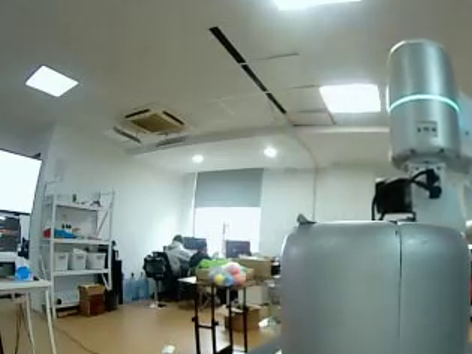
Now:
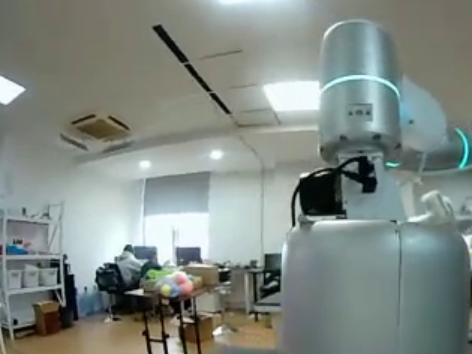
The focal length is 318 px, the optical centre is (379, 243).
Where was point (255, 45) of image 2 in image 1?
[311, 49]
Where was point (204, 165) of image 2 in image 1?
[257, 162]
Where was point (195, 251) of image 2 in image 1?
[244, 244]
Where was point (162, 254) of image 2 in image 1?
[212, 245]
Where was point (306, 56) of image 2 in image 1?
[361, 60]
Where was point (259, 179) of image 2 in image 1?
[312, 177]
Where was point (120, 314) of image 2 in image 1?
[166, 300]
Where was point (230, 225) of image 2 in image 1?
[281, 221]
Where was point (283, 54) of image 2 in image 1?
[339, 58]
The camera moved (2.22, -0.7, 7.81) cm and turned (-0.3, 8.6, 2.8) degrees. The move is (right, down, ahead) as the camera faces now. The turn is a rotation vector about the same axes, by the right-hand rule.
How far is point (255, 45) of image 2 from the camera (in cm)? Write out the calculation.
Same point in image 1: (311, 49)
Lens distortion: too large to triangulate
Depth by eye ≈ 202.3 cm
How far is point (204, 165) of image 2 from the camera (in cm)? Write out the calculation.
Same point in image 1: (257, 162)
Lens distortion: too large to triangulate
Depth by eye ≈ 448.2 cm
